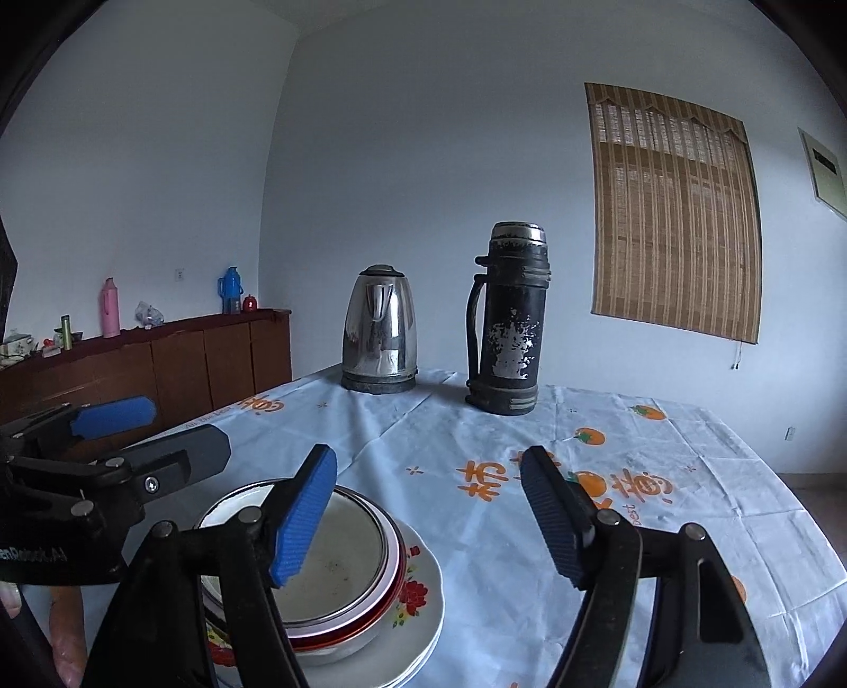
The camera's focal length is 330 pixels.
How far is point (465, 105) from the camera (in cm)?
157.2
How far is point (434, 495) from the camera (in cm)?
32.6
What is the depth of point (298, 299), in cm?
236.1
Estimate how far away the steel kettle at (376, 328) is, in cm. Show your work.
Actual size ≈ 14.4 cm
Edge pixels: (344, 327), (415, 330)
Apparent size = sqrt((415 - 344)^2 + (330 - 327)^2) = 71 px
Depth = focal length * actual size / apparent size = 330 * 14.4 / 71 = 66.9 cm
